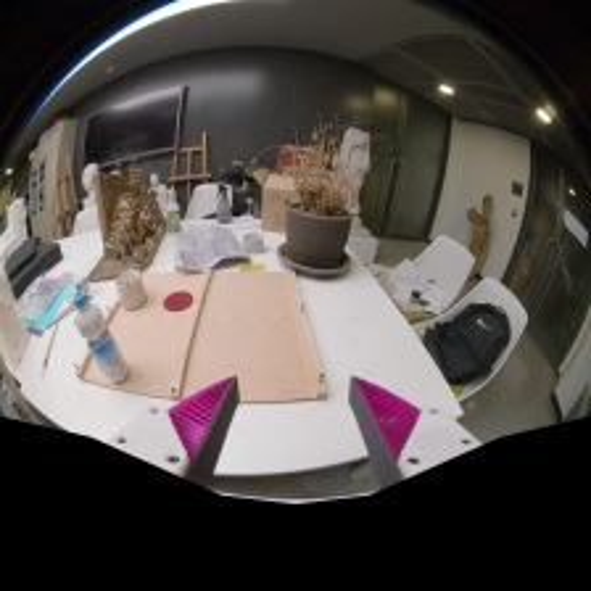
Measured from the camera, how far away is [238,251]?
2.745 ft

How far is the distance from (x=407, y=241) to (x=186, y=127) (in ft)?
12.413

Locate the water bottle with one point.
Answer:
(101,341)

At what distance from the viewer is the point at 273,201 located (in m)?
1.014

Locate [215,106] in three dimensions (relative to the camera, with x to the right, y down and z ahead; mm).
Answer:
(-918, -2100, 1783)

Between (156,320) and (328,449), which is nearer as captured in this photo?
(328,449)

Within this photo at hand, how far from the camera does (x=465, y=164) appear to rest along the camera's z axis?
2.489 m

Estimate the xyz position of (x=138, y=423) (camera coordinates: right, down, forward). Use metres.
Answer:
(-0.073, 0.060, 0.074)

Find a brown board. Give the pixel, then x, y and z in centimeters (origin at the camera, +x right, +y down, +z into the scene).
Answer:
(225, 336), at (-16.6, 9.8, 51.4)

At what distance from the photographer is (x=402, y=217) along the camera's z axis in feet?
10.963

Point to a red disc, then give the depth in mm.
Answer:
(180,302), 592 mm

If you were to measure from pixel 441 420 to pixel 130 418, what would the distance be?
1.554ft

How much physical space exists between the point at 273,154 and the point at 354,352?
2.544 metres

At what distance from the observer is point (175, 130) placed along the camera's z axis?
177.5cm

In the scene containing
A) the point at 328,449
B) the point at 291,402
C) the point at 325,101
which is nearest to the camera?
the point at 328,449

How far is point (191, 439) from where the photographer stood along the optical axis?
78mm

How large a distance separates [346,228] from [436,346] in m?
0.635

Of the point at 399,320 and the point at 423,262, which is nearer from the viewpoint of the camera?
the point at 399,320

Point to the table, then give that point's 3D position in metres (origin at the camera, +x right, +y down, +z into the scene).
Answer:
[357,331], at (0.157, 0.096, 0.580)

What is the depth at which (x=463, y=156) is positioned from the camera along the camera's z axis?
8.120ft

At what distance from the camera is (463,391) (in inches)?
27.87
